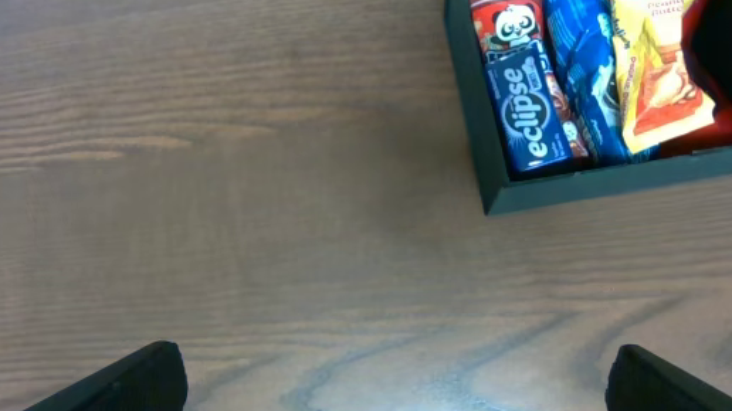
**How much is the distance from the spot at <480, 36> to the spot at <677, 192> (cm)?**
19.2

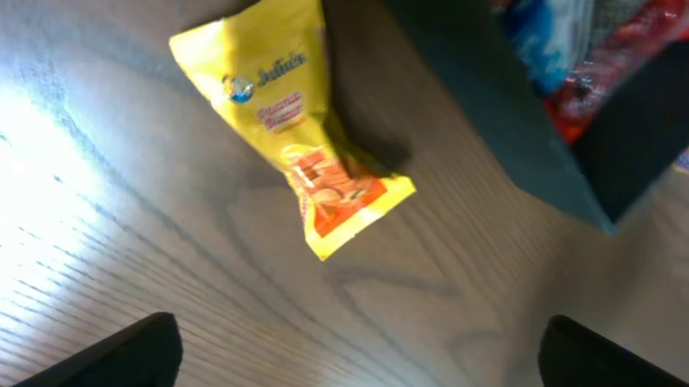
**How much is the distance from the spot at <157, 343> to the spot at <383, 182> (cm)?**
12.9

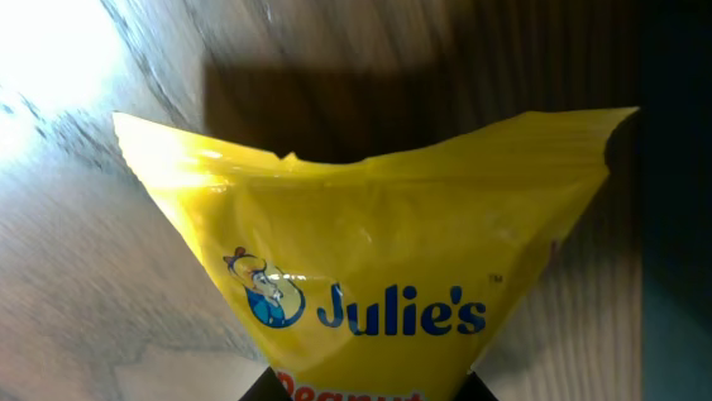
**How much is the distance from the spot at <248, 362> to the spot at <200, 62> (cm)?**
7.9

